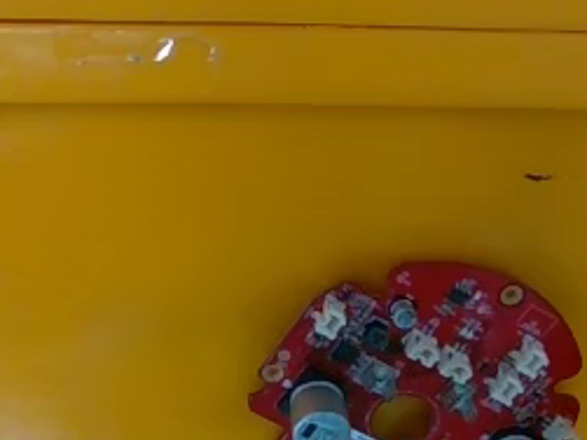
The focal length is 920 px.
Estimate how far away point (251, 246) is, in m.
0.26
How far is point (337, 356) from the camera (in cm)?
25.9
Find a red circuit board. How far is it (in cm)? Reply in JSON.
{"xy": [356, 340], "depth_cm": 25.6}
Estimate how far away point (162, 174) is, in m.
0.25
